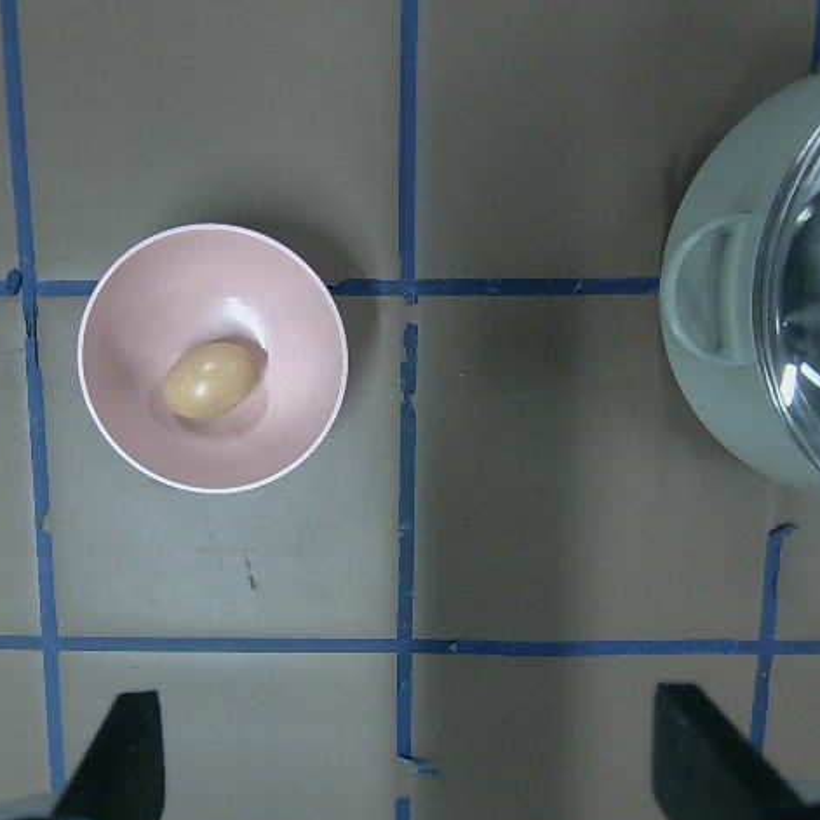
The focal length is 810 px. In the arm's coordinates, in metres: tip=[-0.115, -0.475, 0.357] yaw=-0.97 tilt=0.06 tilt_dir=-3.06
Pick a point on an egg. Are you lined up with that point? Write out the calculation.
Egg: pixel (211, 378)
Spot straight below the gripper: (374, 423)
Gap right in the picture: about -0.097 m
Gap up in the picture: about 0.034 m
Picture right, in the arm's axes = (cos(yaw), sin(yaw)) = (cos(-0.97), sin(-0.97)) = (0.565, -0.825)
Picture up, in the arm's axes = (-sin(yaw), cos(yaw)) = (0.825, 0.565)
Move = gap right * picture right + gap up * picture up = -0.097 * (0.565, -0.825) + 0.034 * (0.825, 0.565) = (-0.027, 0.099) m
New position = tip + move = (-0.115, -0.475) + (-0.027, 0.099) = (-0.142, -0.376) m
Length of the move = sqrt((-0.027)^2 + 0.099^2) = 0.103 m
Lined up (within 0.02 m)? 0.103 >= 0.02, so no
